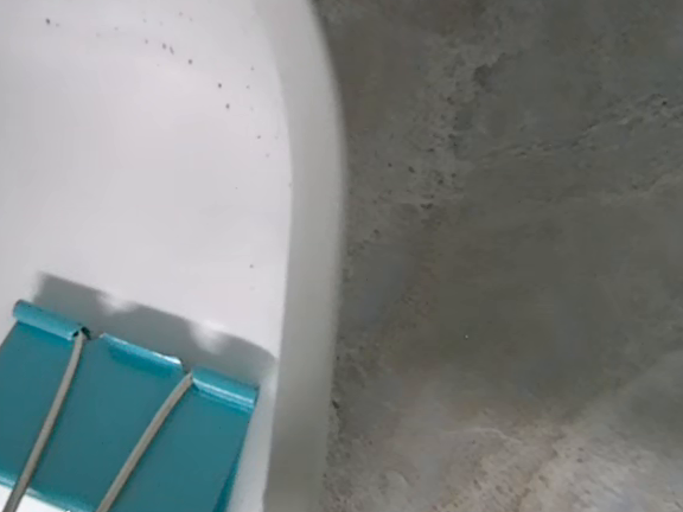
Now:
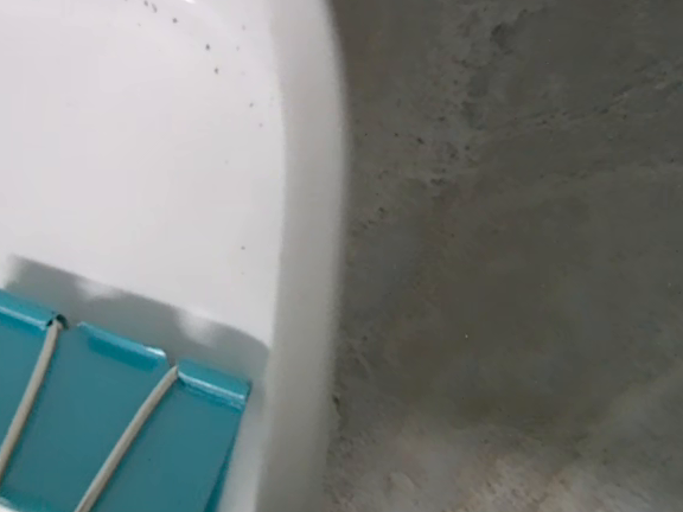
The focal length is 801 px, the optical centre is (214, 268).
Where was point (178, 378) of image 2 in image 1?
[192, 384]
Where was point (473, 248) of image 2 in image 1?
[459, 265]
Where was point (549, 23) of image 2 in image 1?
[525, 65]
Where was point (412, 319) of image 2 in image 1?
[404, 330]
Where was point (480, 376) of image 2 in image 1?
[466, 382]
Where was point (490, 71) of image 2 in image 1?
[472, 107]
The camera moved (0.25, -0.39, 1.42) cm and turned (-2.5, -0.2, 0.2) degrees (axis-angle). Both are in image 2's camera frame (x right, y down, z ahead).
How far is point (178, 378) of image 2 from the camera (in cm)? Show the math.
In image 1: (192, 384)
Lens distortion: small, but non-square pixels can throw off triangulation
Depth by eye ≈ 14.7 cm
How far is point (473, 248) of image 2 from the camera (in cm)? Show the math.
In image 1: (459, 265)
Lens distortion: small
Corrected for the turn = (459, 265) rotated by (2.5, 0.2, -0.2) degrees = (462, 229)
Disparity in y = 229 - 248 = -19 px
Pixels from centre = 229 - 268 = -39 px
Depth = (focal length * move down - pixels from centre * move ahead) / disparity = (801 * (-0.39) - (-39) * 1.42) / (-19) = (-312.39 - (-55.38)) / (-19) = -257.01 / (-19) = 13.5 cm
